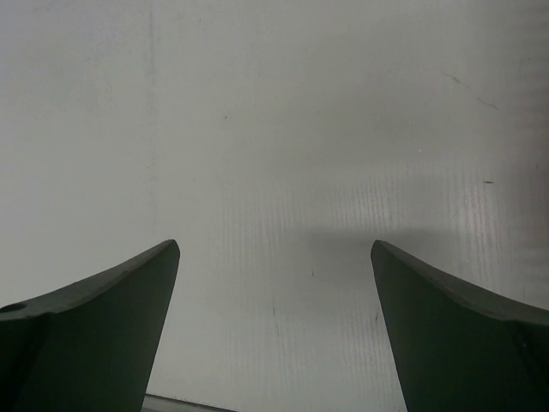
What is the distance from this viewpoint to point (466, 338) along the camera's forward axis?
7.7cm

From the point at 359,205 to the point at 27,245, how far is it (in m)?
0.405

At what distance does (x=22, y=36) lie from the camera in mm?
424

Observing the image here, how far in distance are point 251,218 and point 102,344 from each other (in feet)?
0.670

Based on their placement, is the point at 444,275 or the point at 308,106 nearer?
the point at 444,275

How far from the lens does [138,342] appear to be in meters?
0.108

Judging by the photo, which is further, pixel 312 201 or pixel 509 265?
pixel 312 201

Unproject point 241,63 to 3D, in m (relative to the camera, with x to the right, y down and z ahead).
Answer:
(-0.030, -0.131, 0.295)

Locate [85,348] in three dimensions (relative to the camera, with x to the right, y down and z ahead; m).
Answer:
(-0.045, 0.033, 0.079)

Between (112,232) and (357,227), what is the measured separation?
25.4cm

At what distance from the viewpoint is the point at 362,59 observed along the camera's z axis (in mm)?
254

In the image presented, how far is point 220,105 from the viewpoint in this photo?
0.995ft

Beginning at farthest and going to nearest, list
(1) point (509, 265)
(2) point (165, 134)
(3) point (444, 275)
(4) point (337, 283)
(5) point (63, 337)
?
(2) point (165, 134) → (4) point (337, 283) → (1) point (509, 265) → (3) point (444, 275) → (5) point (63, 337)

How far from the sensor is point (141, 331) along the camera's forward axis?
0.360 feet

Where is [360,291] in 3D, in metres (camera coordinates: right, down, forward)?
(0.064, 0.060, 0.250)

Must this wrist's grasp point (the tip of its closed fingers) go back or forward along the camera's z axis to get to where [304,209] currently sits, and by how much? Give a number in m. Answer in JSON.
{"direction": "forward", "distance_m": 0.120}

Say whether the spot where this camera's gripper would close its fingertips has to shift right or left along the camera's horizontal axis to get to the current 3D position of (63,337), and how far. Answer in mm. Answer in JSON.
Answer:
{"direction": "left", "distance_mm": 44}

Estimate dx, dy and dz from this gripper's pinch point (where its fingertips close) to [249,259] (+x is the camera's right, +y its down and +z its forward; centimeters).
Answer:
(-2.1, 2.4, 13.8)

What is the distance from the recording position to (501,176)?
21.7 centimetres

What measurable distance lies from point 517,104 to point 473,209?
0.073m

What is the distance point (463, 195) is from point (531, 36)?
0.356ft

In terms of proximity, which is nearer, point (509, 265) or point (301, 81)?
point (509, 265)

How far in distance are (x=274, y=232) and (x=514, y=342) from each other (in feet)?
0.730

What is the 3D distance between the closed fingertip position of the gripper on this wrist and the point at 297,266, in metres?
0.125

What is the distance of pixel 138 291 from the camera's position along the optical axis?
0.108m

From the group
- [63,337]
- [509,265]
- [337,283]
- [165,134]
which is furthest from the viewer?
[165,134]

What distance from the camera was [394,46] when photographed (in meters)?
0.246
